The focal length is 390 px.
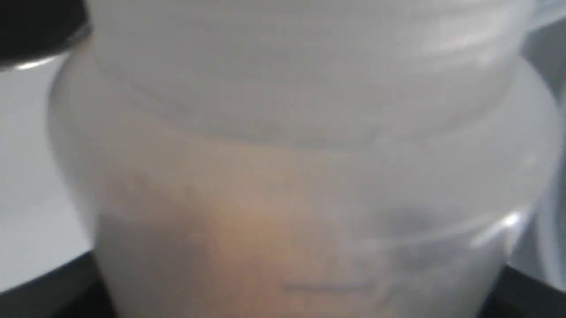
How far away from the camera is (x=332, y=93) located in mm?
292

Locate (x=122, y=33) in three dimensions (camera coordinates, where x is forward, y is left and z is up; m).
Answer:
(0.277, 0.112, 0.081)

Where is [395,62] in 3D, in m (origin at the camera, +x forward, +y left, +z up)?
(0.307, -0.086, 0.068)

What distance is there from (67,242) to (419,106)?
10.61 inches

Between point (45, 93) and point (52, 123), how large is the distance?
0.02m

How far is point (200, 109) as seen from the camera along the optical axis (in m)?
0.27

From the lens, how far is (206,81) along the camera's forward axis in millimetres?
278

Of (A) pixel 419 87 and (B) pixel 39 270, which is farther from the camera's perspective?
(A) pixel 419 87

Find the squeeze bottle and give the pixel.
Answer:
(300, 176)

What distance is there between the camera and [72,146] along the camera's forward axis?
0.833ft

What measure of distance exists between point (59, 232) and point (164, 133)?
0.09 m

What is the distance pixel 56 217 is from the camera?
0.26 m

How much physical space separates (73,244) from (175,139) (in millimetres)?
99

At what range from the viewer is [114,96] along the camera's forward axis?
0.889ft

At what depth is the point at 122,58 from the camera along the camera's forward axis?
0.905 feet

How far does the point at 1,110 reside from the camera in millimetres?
227
